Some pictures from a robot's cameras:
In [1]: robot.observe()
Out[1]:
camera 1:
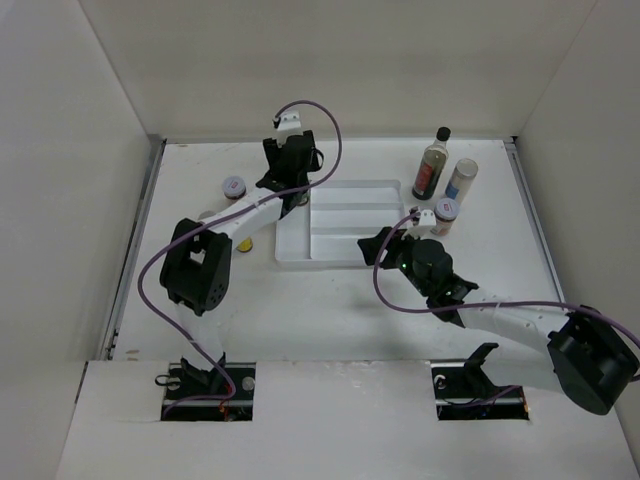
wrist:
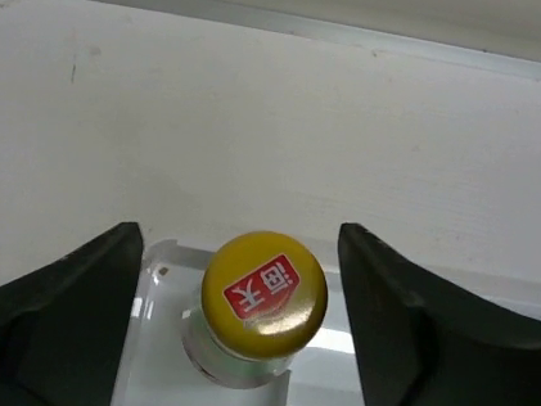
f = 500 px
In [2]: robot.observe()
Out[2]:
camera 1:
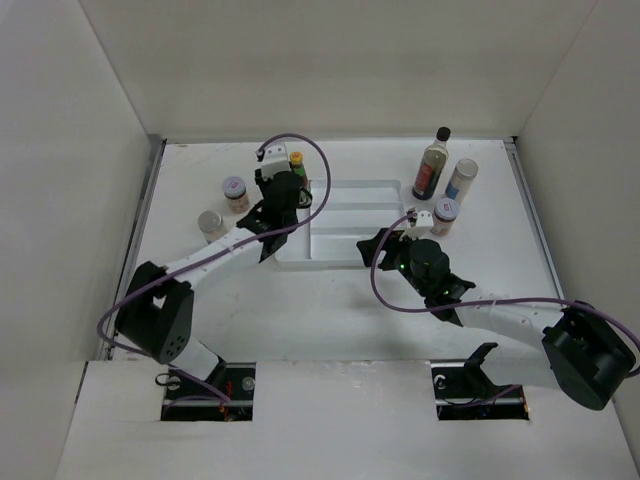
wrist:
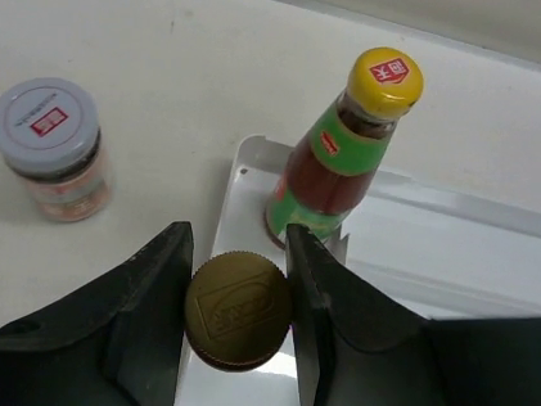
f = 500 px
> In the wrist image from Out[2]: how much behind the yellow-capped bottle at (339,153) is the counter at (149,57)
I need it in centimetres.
About 18 centimetres
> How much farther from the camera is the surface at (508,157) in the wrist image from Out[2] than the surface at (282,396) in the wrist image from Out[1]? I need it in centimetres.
17 centimetres
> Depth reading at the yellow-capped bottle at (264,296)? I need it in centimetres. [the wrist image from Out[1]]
About 13 centimetres
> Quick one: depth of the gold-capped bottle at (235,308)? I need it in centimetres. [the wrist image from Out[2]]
About 13 centimetres
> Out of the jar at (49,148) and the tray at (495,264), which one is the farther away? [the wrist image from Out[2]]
The tray
